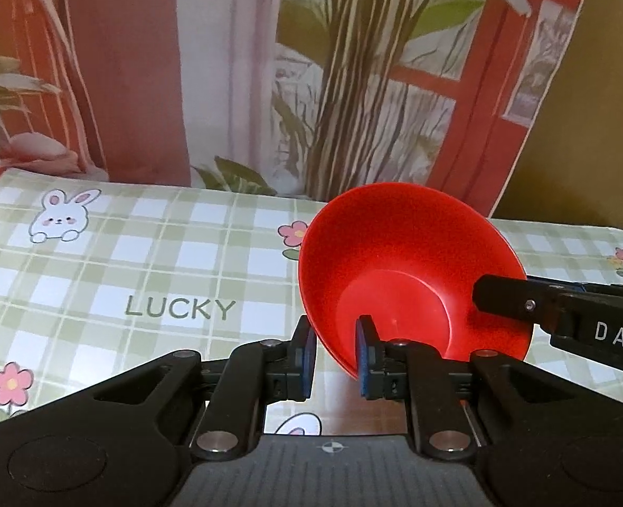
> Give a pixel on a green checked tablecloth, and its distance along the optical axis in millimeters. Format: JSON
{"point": [76, 275], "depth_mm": 298}
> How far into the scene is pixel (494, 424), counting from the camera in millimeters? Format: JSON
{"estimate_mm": 69}
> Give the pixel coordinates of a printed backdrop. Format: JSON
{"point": [352, 31]}
